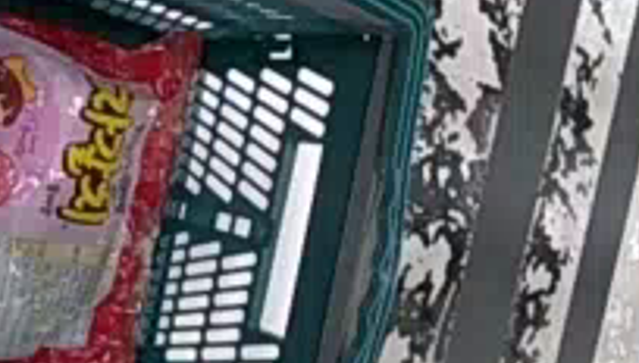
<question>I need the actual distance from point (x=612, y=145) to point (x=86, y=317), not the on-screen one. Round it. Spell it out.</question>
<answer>Two hundred fifty-seven centimetres</answer>
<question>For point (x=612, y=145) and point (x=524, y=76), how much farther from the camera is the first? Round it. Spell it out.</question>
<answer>Forty-nine centimetres</answer>
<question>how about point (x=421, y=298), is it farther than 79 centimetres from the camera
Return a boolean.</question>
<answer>True</answer>
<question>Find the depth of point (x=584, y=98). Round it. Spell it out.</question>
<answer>Two hundred thirty-nine centimetres</answer>
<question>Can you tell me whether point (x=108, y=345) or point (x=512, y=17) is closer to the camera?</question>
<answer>Point (x=108, y=345)</answer>
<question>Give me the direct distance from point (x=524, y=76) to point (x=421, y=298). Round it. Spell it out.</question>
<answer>Seventy-four centimetres</answer>
